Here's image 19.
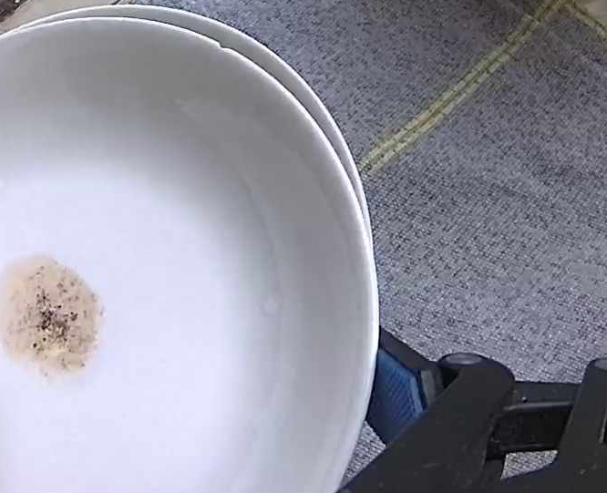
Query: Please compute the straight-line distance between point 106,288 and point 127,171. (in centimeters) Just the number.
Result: 3.2
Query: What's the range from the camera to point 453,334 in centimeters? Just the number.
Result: 20.5
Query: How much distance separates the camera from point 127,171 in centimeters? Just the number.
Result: 17.5
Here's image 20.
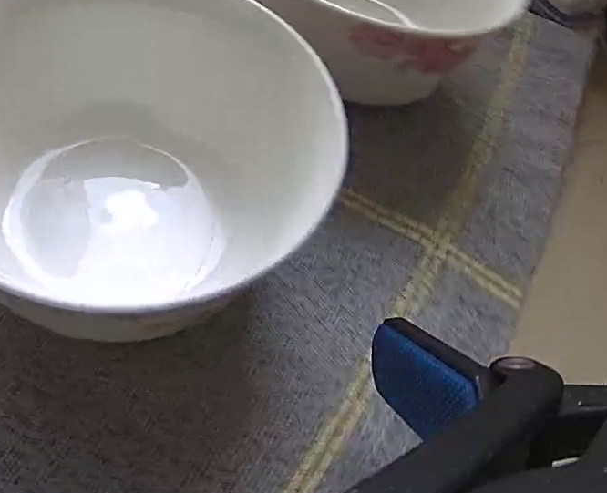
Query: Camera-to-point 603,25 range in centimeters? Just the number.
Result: 30.2
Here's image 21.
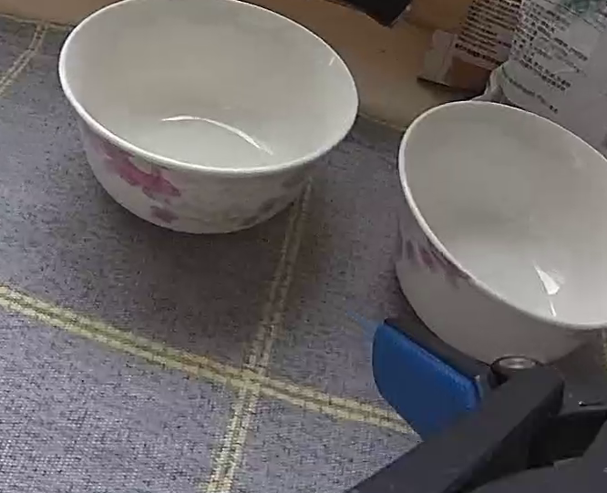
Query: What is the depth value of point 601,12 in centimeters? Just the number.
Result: 30.0
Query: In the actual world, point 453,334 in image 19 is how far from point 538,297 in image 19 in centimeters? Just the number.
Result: 3.0
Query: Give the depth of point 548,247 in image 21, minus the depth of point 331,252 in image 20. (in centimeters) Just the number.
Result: 7.2
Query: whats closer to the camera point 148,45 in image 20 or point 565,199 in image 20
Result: point 148,45 in image 20
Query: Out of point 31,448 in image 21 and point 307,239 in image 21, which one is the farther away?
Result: point 307,239 in image 21
